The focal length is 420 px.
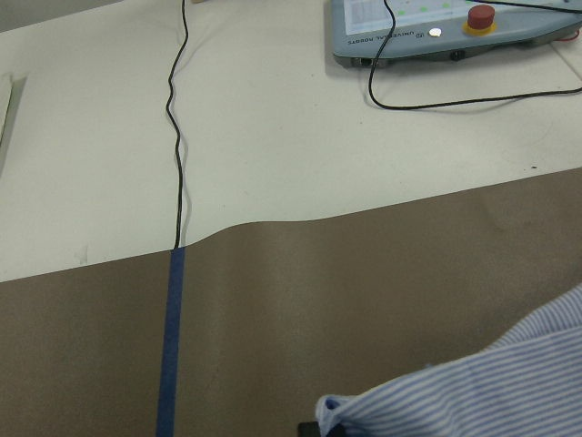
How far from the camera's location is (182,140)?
528 millimetres

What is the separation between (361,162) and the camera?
449 mm

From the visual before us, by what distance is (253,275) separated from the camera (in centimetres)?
26.2

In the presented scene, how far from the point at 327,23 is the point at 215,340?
0.540m

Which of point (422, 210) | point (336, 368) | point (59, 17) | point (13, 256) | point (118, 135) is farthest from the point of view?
point (59, 17)

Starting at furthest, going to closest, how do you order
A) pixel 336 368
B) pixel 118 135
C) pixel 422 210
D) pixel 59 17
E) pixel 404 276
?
pixel 59 17, pixel 118 135, pixel 422 210, pixel 404 276, pixel 336 368

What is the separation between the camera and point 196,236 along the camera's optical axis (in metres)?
0.431

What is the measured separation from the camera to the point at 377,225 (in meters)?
0.269

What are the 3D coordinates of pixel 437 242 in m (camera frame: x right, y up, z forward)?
(0.088, -0.013, 0.254)

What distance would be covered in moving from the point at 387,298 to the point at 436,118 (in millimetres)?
296

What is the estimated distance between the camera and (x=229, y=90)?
57.4 centimetres

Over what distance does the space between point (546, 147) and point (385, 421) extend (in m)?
0.360

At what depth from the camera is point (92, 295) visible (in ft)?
0.912

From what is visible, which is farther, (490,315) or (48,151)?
(48,151)

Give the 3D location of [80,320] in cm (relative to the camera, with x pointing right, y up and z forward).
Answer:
(-13.4, -6.3, 26.8)

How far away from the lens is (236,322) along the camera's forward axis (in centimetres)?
24.6

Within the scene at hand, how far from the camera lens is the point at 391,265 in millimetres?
250

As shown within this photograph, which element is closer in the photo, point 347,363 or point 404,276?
point 347,363

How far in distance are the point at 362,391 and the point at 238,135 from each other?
1.217ft

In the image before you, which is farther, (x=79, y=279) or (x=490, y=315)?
(x=79, y=279)

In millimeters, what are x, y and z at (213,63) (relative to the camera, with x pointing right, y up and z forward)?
(-116, 233, 625)

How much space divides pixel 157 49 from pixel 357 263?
579 millimetres

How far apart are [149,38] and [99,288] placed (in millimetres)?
561
